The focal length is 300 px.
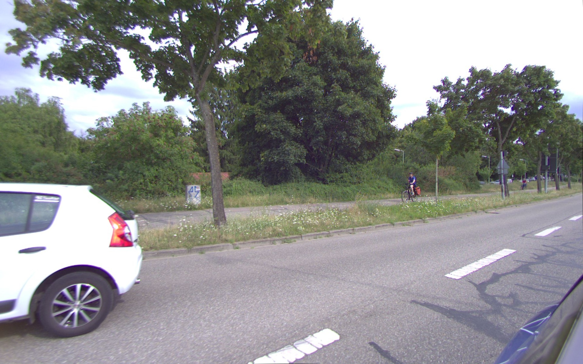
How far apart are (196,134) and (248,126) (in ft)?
68.3

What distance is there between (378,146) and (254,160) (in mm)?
9159

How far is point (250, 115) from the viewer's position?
18.7m

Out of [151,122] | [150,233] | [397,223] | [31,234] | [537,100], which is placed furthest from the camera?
[537,100]

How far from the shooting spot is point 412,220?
440 inches

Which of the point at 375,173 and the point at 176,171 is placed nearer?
the point at 176,171

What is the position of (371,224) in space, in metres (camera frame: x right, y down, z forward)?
(2.75, 1.45, 9.88)

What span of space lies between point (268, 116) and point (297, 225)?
10717 mm

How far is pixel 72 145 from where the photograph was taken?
3566 cm

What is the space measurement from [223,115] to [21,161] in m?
28.9

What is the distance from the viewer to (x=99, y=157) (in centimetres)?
1448

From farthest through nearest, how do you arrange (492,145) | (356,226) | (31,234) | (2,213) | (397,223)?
(492,145), (397,223), (356,226), (2,213), (31,234)

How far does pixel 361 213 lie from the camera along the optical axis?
11404mm

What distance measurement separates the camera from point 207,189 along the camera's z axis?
15.3 m

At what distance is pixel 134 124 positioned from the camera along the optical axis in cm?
1386

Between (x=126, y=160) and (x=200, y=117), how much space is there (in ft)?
86.1

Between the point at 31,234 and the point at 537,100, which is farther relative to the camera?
the point at 537,100

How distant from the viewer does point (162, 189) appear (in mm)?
13968

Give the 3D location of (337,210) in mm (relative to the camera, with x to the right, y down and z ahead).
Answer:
(1947, 1197, 11755)

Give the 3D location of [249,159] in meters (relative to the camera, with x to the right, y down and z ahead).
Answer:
(-2.46, -1.17, 19.22)

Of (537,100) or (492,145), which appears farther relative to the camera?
(492,145)

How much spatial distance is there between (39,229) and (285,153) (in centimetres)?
1440

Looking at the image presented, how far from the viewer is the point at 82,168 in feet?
45.0
